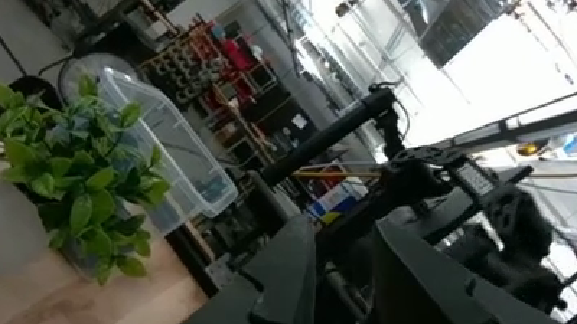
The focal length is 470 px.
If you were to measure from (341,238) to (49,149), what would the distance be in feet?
1.614

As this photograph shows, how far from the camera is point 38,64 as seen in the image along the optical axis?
2.791 meters

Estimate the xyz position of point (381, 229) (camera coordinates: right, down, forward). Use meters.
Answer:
(0.020, 0.014, 0.097)

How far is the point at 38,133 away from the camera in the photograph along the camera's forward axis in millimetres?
355

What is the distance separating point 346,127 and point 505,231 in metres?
0.680

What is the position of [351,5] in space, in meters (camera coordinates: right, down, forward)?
(0.577, -1.438, 4.230)

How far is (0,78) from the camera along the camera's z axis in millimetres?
2313

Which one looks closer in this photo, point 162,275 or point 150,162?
point 150,162

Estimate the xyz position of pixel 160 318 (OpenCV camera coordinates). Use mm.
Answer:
(-149, 184, 554)

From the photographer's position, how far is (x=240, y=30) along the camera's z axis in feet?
14.453

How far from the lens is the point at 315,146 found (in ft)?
3.888

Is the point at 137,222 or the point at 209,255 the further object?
the point at 209,255

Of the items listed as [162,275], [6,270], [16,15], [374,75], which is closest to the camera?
[6,270]

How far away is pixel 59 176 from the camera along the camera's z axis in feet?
1.143

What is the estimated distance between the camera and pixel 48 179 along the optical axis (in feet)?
1.113

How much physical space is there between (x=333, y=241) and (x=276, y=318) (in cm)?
69.8

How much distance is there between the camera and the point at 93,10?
12.091 ft

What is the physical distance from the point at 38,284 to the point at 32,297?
19mm

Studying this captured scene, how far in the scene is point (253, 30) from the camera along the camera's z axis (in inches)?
173.80

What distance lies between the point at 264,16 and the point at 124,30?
1441 millimetres

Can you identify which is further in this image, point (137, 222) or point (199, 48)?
point (199, 48)

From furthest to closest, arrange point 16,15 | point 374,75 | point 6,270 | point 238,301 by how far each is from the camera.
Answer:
1. point 374,75
2. point 16,15
3. point 6,270
4. point 238,301

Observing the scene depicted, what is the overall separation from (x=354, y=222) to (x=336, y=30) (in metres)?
3.813
